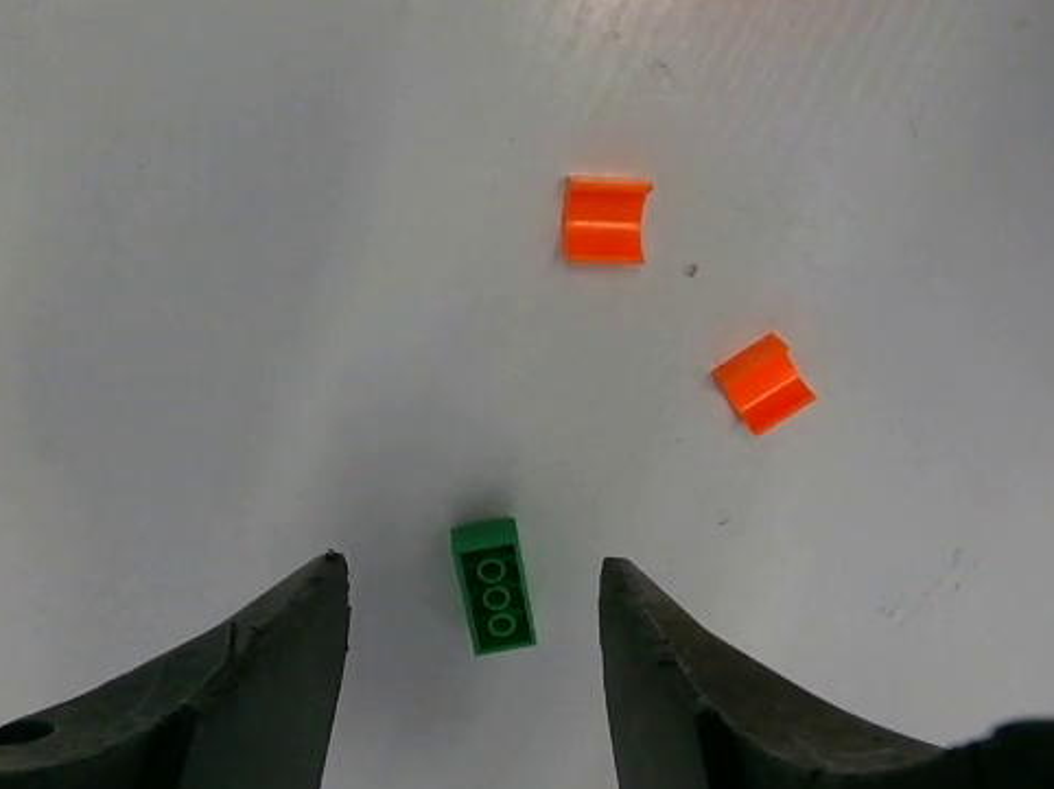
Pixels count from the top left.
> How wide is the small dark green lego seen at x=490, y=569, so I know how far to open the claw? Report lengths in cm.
approx. 1.5 cm
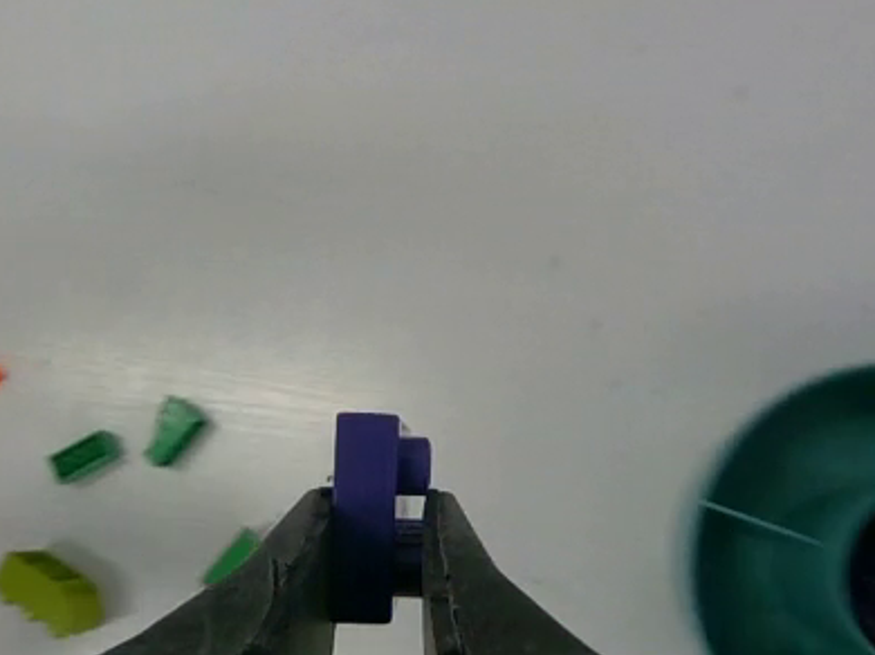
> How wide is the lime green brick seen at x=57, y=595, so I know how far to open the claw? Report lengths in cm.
approx. 2.8 cm
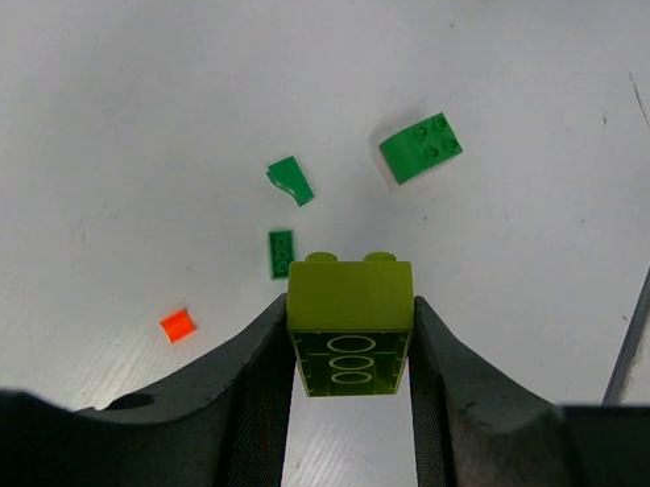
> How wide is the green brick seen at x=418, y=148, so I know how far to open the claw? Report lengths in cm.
approx. 3.1 cm
